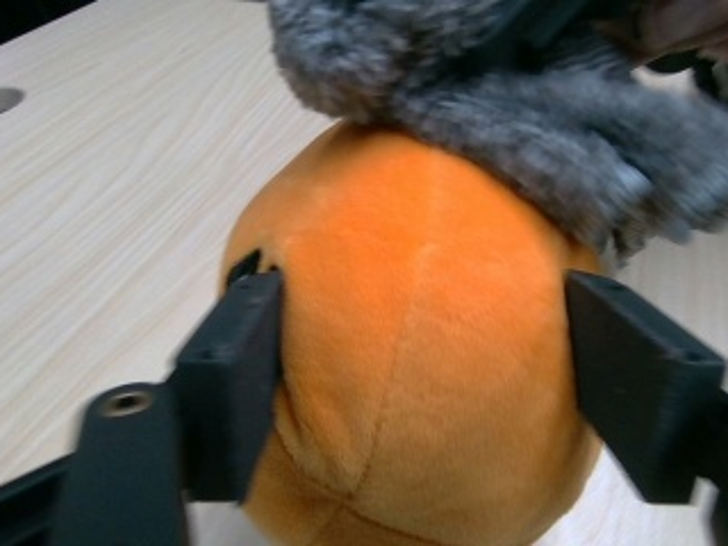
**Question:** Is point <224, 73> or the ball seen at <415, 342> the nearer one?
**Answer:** the ball seen at <415, 342>

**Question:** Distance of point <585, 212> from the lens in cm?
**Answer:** 10.1 cm

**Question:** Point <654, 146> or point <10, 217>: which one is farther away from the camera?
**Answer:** point <10, 217>

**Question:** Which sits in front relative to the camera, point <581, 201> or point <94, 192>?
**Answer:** point <581, 201>

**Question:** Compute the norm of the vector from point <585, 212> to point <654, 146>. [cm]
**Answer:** 2.2 cm

